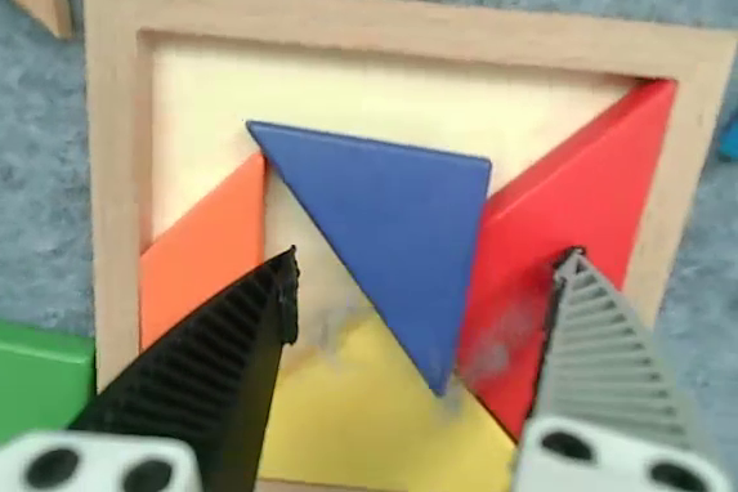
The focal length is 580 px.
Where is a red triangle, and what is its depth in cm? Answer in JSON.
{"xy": [569, 197], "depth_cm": 11.6}
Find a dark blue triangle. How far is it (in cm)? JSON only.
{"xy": [398, 222], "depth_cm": 11.4}
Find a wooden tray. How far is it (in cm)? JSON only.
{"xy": [113, 133], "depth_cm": 11.4}
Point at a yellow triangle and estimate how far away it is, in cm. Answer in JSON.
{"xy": [352, 402], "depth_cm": 13.1}
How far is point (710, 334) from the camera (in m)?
0.135
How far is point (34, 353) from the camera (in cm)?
12.9
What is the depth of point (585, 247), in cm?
11.7
